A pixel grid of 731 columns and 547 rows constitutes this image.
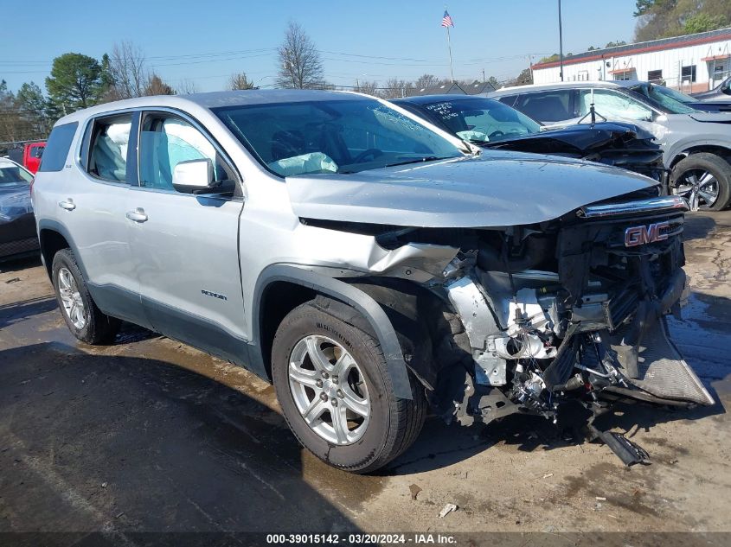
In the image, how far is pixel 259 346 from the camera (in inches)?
136

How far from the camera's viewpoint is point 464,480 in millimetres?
3094

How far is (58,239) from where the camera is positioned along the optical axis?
5.49 m

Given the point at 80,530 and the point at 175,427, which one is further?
the point at 175,427

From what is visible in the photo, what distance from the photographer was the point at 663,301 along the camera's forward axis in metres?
3.23

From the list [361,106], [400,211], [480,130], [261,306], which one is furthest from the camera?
[480,130]

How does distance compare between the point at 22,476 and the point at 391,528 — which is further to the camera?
the point at 22,476

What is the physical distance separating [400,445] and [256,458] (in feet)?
3.05

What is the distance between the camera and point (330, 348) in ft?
10.4

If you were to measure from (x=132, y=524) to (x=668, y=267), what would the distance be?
3.07 m

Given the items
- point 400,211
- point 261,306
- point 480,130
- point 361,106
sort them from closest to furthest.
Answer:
point 400,211
point 261,306
point 361,106
point 480,130

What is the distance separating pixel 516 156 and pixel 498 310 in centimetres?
149

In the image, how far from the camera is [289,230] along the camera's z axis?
123 inches

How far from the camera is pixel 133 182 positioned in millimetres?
4293

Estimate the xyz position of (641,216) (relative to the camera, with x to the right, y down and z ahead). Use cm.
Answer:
(129, -27, 293)

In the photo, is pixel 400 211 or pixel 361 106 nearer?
pixel 400 211

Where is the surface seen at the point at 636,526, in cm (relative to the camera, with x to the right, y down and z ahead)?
(114, 107, 265)

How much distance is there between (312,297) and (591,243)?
143cm

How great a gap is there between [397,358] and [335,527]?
83cm

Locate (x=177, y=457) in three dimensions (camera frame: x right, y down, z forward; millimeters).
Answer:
(-1055, 1035, 3535)

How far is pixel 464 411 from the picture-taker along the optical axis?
2.85 m

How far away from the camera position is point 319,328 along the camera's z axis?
9.92ft

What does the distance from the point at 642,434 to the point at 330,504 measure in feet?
5.54
